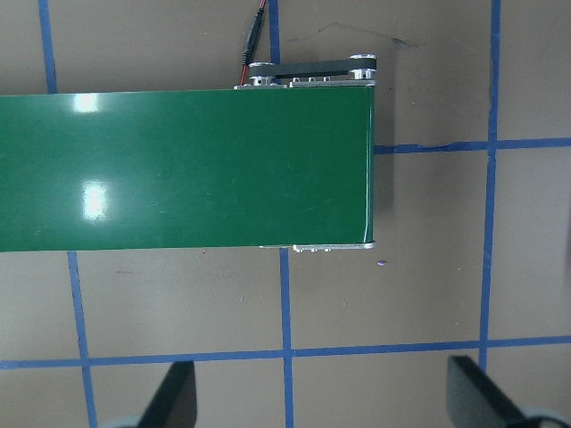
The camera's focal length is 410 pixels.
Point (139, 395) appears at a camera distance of 51.4 centimeters.
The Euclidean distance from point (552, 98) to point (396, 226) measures 22.3 centimeters.
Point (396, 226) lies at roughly 48.1 centimeters from the camera.
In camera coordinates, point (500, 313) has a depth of 50.3 centimeters.
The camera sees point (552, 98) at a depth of 45.8 centimeters.
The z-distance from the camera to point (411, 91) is 45.4 centimeters.
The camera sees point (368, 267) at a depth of 48.9 centimeters.
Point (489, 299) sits 49.9 centimeters from the camera.
